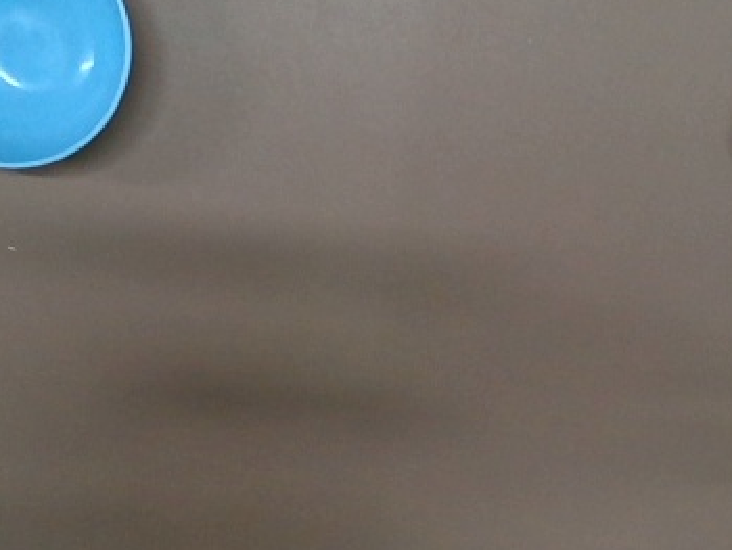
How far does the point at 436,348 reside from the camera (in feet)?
1.77

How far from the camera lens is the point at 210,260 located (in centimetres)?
51.2

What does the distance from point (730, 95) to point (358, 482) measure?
350 mm

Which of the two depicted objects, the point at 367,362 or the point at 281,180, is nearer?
the point at 281,180

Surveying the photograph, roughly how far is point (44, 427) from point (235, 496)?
0.14 m

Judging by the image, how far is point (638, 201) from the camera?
53.2 cm

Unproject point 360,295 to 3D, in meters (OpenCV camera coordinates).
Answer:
(-0.004, 0.014, 0.527)

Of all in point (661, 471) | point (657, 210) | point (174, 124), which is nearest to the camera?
point (174, 124)

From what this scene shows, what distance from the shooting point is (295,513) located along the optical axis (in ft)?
1.83

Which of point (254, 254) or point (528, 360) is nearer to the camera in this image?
point (254, 254)

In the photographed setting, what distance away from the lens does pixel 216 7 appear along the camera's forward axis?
47.8 cm

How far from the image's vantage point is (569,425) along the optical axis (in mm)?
564

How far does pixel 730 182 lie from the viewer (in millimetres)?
535

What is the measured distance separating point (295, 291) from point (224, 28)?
167 mm

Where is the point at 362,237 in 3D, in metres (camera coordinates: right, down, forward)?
(-0.002, -0.024, 0.518)

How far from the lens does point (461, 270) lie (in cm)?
53.0

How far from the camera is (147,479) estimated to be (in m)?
0.54

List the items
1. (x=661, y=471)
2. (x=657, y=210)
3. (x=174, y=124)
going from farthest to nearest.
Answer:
1. (x=661, y=471)
2. (x=657, y=210)
3. (x=174, y=124)

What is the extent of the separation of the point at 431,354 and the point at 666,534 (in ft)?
0.74

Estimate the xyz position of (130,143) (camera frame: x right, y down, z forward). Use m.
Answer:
(-0.144, -0.080, 0.491)

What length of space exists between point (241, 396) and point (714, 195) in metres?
0.34

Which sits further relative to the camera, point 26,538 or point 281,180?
point 26,538

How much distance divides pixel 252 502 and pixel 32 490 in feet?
0.49
